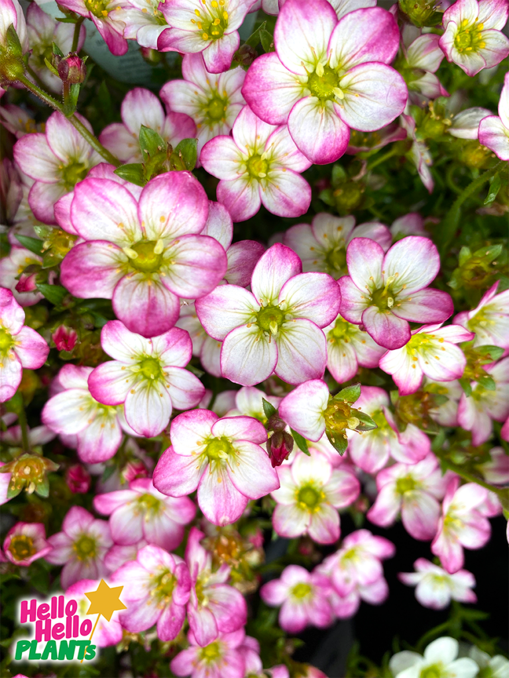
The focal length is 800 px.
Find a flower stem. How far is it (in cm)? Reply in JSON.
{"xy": [72, 121], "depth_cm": 9.8}
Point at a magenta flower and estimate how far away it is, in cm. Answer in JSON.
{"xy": [142, 249], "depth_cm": 9.5}
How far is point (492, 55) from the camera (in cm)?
10.7
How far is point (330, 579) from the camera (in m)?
0.137
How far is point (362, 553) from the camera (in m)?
0.138
